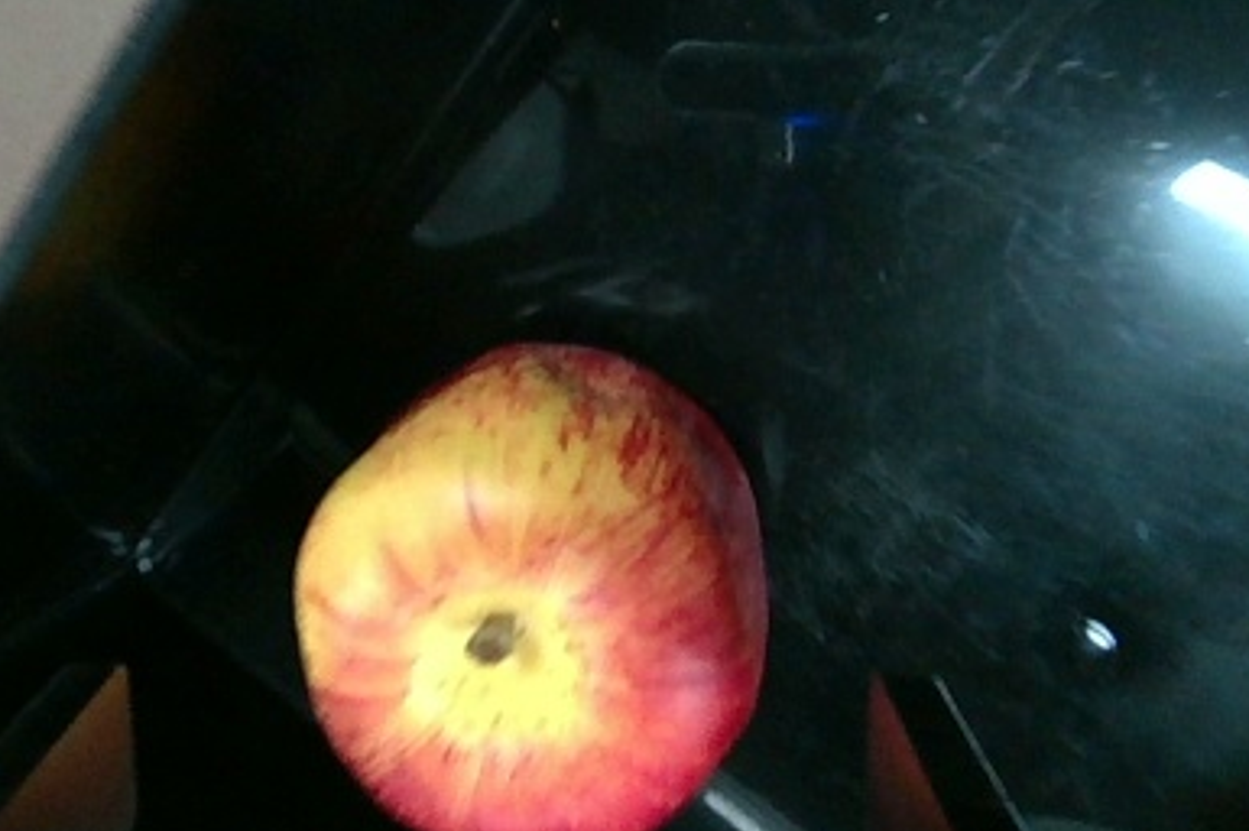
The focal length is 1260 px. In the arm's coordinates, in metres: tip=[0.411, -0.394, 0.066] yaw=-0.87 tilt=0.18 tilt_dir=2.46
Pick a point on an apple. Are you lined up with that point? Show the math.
Apple: at (527, 582)
Spot straight below the gripper: (507, 728)
Error right in the picture ≈ 0.004 m
Error up in the picture ≈ 0.020 m
Picture right, in the arm's axes = (cos(yaw), sin(yaw)) = (cos(-0.87), sin(-0.87)) = (0.645, -0.764)
Picture up, in the arm's axes = (-sin(yaw), cos(yaw)) = (0.764, 0.645)
Move = error right × picture right + error up × picture up = 0.004 × (0.645, -0.764) + 0.020 × (0.764, 0.645) = (0.018, 0.010) m
New position = tip + move = (0.411, -0.394) + (0.018, 0.010) = (0.429, -0.384) m
Distance to move = √(0.018² + 0.010²) = 0.021 m
Lined up (within 0.02 m)? 0.021 ≥ 0.02, so no
